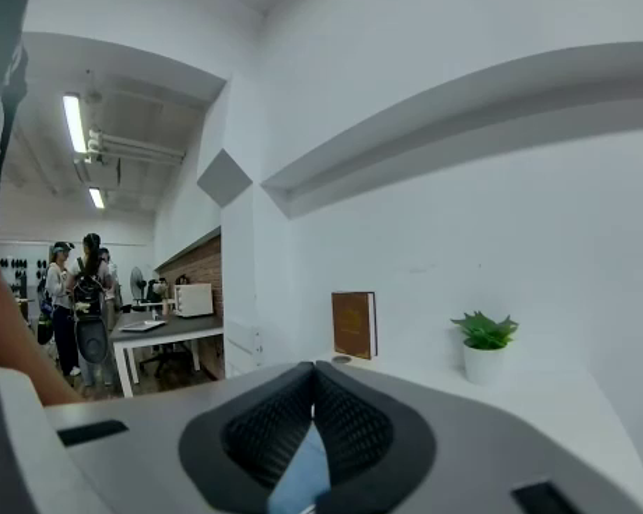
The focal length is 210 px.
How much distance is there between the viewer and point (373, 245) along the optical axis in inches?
27.36

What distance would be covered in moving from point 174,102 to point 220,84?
1.61 m

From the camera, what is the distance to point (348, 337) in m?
0.70

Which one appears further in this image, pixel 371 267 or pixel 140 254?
pixel 140 254

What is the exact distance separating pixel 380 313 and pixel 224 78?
1.40 meters

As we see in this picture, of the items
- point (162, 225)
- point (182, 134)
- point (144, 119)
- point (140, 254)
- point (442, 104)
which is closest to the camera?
point (442, 104)

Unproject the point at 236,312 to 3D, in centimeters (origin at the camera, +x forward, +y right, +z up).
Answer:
(96.5, -41.2, -27.1)

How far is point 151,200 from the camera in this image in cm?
379.3

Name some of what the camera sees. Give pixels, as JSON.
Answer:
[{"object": "notebook", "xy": [306, 474]}]

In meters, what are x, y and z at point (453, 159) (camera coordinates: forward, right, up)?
(0.519, 0.378, 0.277)

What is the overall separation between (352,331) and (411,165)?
57.6 cm

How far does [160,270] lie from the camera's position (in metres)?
4.08

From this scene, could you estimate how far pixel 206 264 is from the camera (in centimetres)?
189.1

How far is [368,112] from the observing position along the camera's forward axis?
1.726 ft

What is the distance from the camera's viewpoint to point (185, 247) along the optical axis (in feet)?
6.71

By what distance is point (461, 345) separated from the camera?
49.5 centimetres

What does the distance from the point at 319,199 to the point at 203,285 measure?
1.31m
